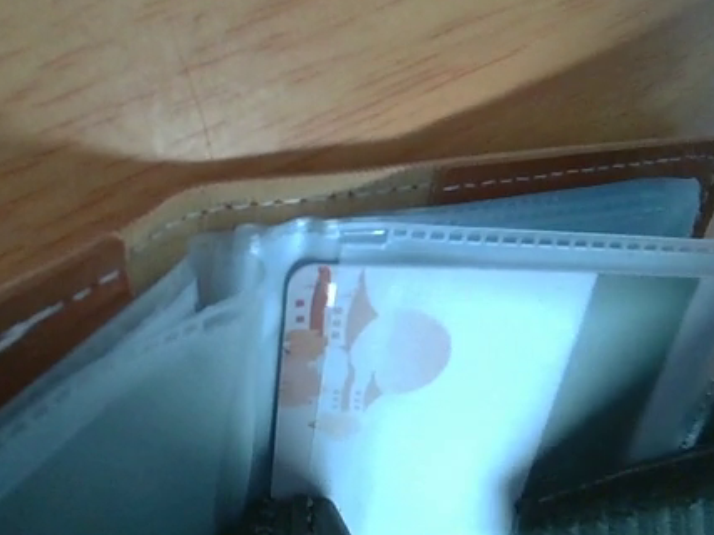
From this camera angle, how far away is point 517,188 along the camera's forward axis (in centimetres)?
8.8

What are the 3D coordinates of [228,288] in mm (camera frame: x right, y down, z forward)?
(-15, 2, 73)

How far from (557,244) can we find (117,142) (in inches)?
2.01

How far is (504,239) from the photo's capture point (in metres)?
0.079

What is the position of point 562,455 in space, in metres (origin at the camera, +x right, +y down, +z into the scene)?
(0.029, 0.027, 0.096)

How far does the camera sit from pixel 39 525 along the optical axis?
0.068 meters

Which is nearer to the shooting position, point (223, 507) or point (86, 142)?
point (86, 142)

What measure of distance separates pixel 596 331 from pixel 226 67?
56mm

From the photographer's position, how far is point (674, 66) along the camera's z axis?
0.099 metres

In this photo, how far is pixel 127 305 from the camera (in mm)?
68

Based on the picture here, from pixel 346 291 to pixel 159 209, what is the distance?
0.078ft

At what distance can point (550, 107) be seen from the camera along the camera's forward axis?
0.090 m

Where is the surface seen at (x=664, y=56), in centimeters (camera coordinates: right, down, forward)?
(4.2, -2.9, 9.7)

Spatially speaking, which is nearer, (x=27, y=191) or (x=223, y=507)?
(x=27, y=191)

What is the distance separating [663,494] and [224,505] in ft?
0.180

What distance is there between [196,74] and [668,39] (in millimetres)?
68

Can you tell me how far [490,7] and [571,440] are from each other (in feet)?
0.192

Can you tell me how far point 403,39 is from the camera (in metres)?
0.073

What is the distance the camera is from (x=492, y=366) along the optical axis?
0.283 ft

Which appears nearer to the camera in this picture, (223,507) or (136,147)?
(136,147)

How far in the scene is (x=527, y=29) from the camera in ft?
0.268
